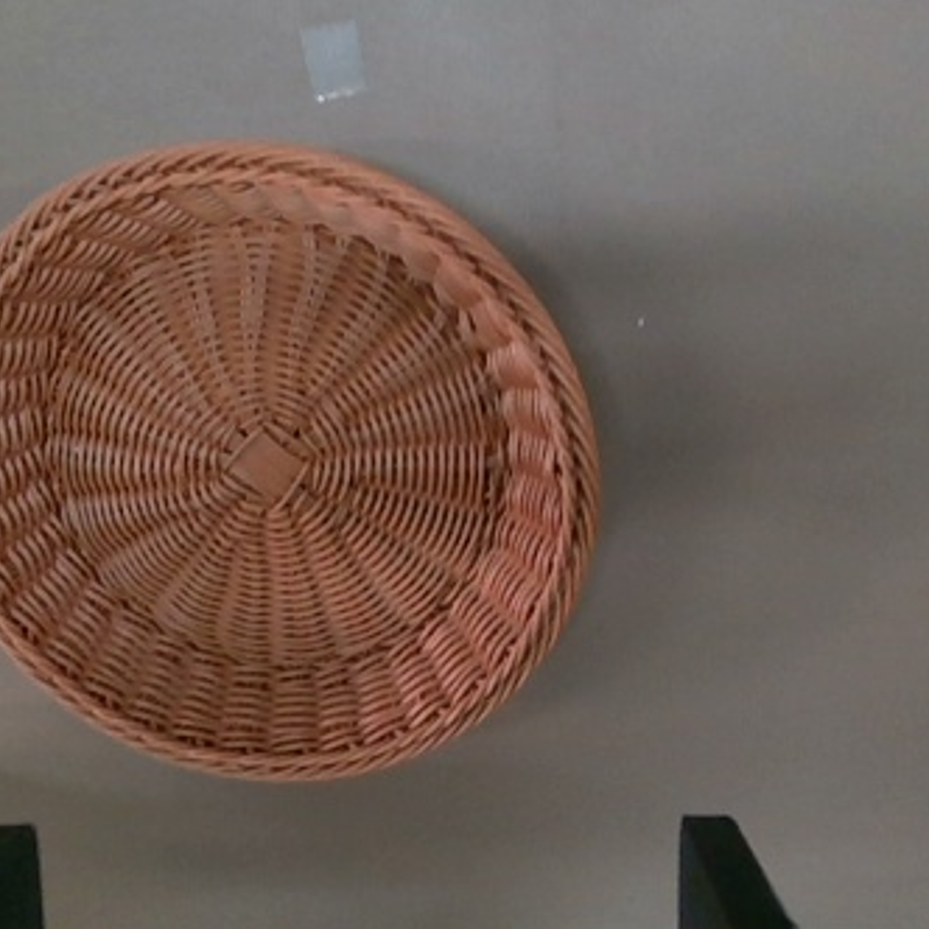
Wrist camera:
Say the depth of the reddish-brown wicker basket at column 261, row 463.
51 cm
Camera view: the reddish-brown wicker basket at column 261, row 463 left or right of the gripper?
left
